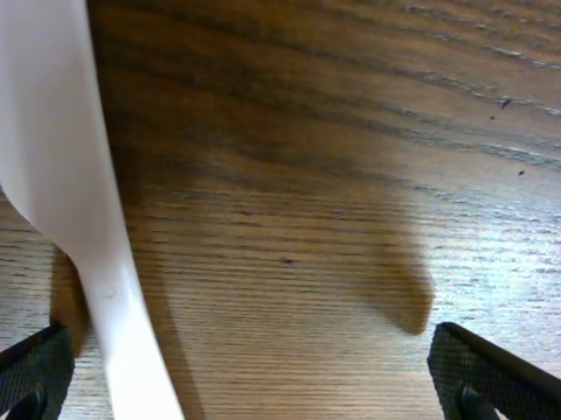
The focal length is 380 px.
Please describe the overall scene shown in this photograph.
A white utensil, resembling a plastic knife, lies on a brown surface with a visible wood grain. Two dark gripper tips enter the view from the lower corners, one of them close to the utensil. Bright light reflects off the surface on the right, and soft shadows fall across it.
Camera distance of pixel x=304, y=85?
The camera is 0.071 meters from pixel x=304, y=85.
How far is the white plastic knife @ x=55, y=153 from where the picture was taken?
Its depth is about 0.068 meters.
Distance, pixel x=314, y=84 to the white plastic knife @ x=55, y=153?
Best guess: 0.050 meters.
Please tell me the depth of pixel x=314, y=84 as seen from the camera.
Estimated at 0.071 meters.
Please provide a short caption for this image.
Gripper above a white utensil on a wood-grain surface
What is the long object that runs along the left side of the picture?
A white utensil resembling a plastic knife
